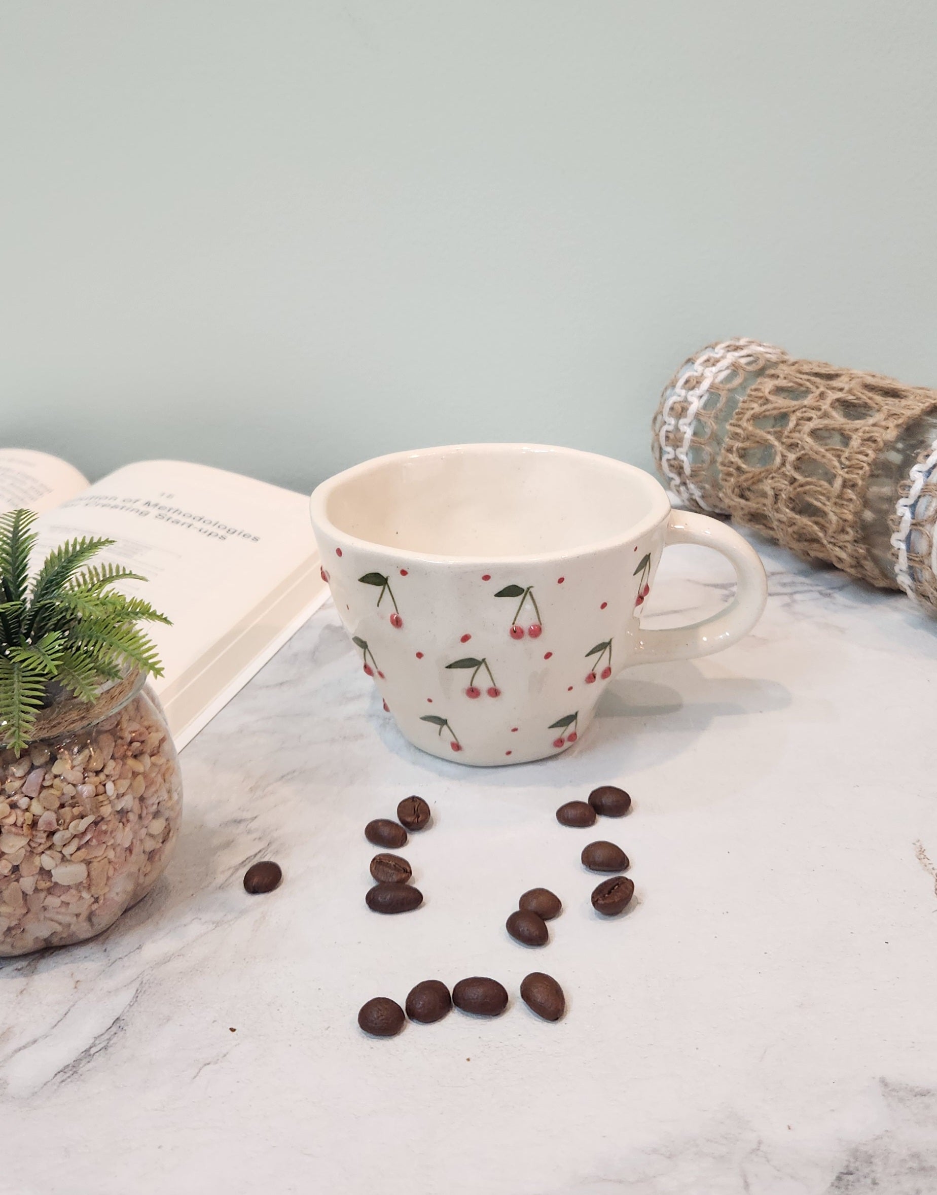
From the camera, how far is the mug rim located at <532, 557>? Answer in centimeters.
39.2cm

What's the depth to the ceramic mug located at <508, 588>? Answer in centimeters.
39.4cm

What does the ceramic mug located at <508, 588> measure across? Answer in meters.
0.121m

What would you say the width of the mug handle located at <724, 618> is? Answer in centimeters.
3.5cm

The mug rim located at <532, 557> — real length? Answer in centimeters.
9.8cm

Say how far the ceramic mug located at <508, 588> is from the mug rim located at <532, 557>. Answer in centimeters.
1.0cm

